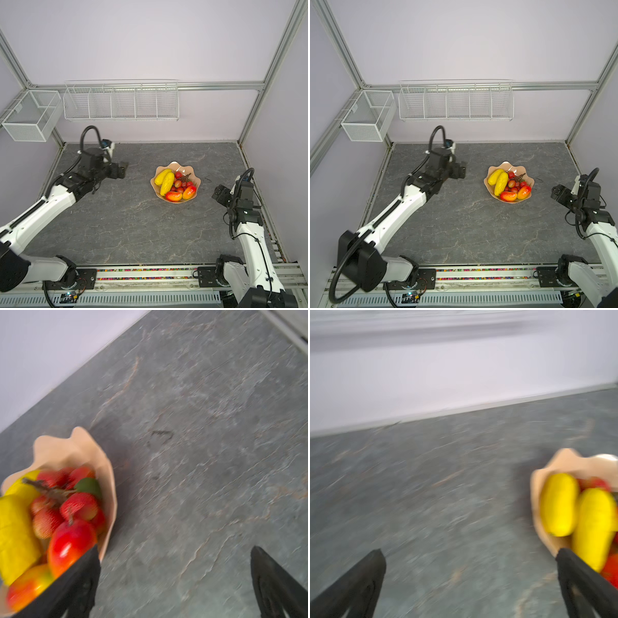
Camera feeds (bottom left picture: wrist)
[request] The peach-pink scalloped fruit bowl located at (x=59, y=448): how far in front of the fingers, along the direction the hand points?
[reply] Approx. 21.9 centimeters.
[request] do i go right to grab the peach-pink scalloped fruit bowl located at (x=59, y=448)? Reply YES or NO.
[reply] NO
